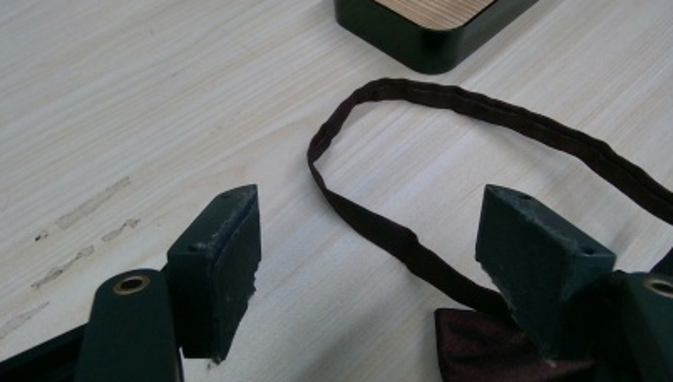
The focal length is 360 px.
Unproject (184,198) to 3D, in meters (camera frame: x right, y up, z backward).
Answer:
(-0.076, -0.004, -0.182)

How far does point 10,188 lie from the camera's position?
7.56 inches

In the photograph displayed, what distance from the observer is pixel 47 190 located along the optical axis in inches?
7.48

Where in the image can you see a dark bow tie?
[503, 356]

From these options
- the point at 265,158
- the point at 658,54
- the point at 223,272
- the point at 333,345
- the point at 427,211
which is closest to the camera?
the point at 223,272

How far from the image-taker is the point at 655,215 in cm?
16.2

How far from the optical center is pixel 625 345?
0.200ft

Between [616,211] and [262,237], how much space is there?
16.4 centimetres

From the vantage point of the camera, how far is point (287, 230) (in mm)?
170

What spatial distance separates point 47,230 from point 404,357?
0.178 m

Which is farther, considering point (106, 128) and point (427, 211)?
point (106, 128)

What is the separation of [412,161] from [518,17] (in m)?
0.138

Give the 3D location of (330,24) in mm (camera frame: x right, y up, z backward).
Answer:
(-4, 113, -245)

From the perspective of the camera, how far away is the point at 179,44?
0.244 m

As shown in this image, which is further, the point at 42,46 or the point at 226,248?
the point at 42,46

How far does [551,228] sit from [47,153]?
0.803 ft

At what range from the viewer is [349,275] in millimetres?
158

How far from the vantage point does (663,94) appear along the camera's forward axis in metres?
0.198
